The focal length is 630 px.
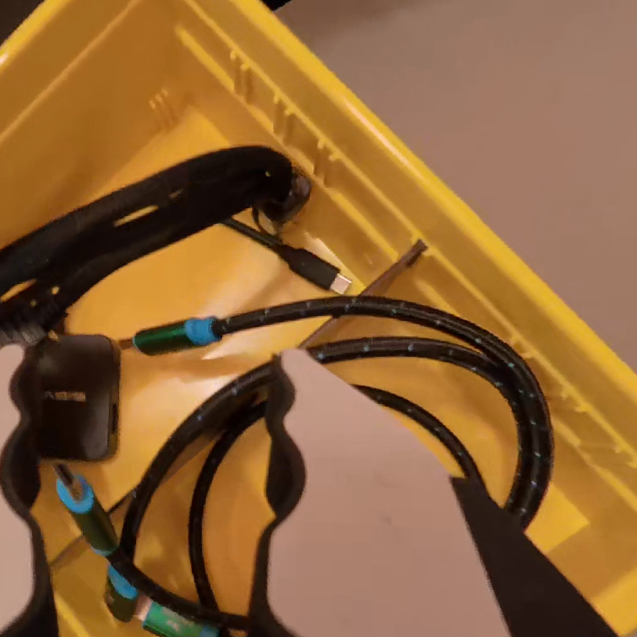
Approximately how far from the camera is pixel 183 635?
0.258 meters

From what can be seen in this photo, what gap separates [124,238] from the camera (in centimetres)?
21.1

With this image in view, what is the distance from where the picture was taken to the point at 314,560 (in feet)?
0.252

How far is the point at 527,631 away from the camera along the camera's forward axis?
74 mm

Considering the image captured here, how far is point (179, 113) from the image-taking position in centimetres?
31.2

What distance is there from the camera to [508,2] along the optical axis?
1.085 ft

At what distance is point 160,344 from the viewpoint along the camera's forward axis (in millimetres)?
233

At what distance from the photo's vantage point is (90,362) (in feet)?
0.926
